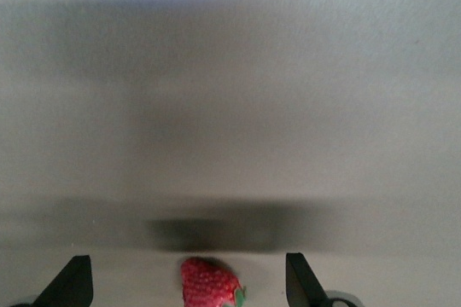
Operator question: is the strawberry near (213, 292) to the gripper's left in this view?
No
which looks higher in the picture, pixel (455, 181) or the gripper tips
Pixel (455, 181)
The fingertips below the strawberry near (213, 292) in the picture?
No
